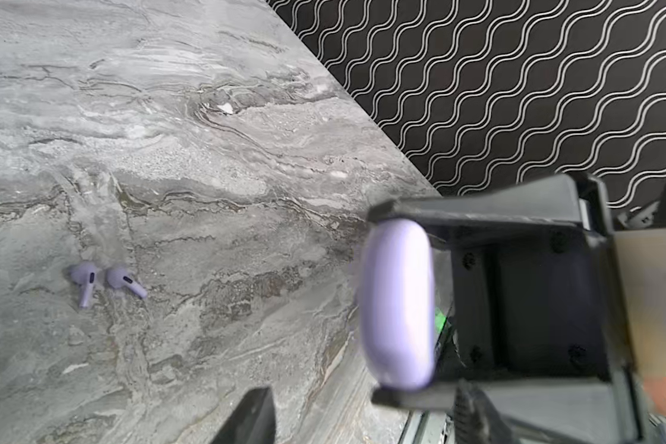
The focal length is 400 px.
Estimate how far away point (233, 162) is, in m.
0.481
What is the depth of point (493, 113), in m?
0.720
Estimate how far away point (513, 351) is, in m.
0.169
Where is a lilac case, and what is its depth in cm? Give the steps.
Location: (397, 305)
Endpoints: (359, 305), (434, 304)
Size in pixels = sqrt((434 - 359)^2 + (305 - 304)^2) = 75 px
Actual size: about 2.1 cm
Depth = focal length * actual size / size in pixels = 400 * 2.1 / 75 = 11.2 cm
